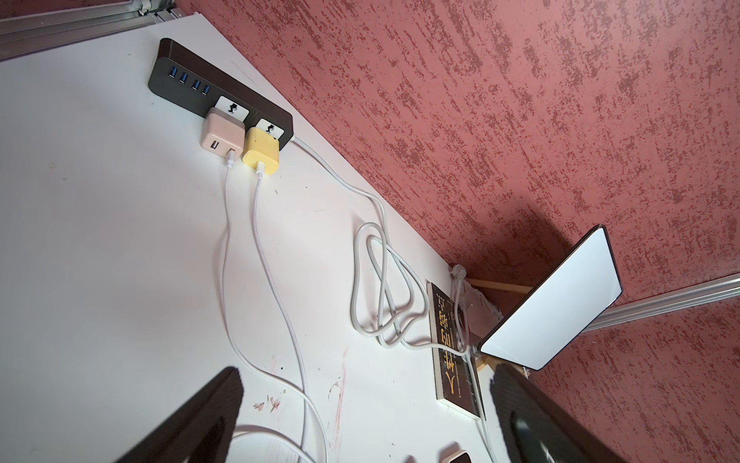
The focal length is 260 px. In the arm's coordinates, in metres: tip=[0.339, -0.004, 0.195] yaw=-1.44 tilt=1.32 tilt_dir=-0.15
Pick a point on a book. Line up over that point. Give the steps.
Book: at (453, 381)
Where the gripper would land: (185, 428)
Offset right in the picture ≈ 0.391 m
Offset up in the picture ≈ 0.092 m
Picture right, in the arm's axes = (cos(yaw), sin(yaw)) = (cos(-1.44), sin(-1.44)) = (0.130, -0.991)
Picture up, in the arm's axes = (-sin(yaw), cos(yaw)) = (0.991, 0.130)
Move = offset right × picture right + offset up × picture up = 0.391 × (0.130, -0.991) + 0.092 × (0.991, 0.130) = (0.142, -0.376) m
Target = tip + move = (0.339, -0.004) + (0.142, -0.376) = (0.481, -0.380) m
Length of the move = √(0.142² + (-0.376)²) = 0.402 m
Lined up already (within 0.02 m)? 0.402 ≥ 0.02, so no
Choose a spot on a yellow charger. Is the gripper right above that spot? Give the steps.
Yellow charger: at (260, 145)
Where the gripper would land: (185, 428)
Offset right in the picture ≈ -0.039 m, after correcting for the viewing angle (in raw pixels, the point is right of the landing spot)
Offset up in the picture ≈ 0.272 m
Picture right, in the arm's axes = (cos(yaw), sin(yaw)) = (cos(-1.44), sin(-1.44)) = (0.130, -0.991)
Picture up, in the arm's axes = (-sin(yaw), cos(yaw)) = (0.991, 0.130)
Move = offset right × picture right + offset up × picture up = -0.039 × (0.130, -0.991) + 0.272 × (0.991, 0.130) = (0.264, 0.074) m
Target = tip + move = (0.339, -0.004) + (0.264, 0.074) = (0.603, 0.070) m
Length of the move = √(0.264² + 0.074²) = 0.274 m
Lined up (within 0.02 m)? 0.274 ≥ 0.02, so no
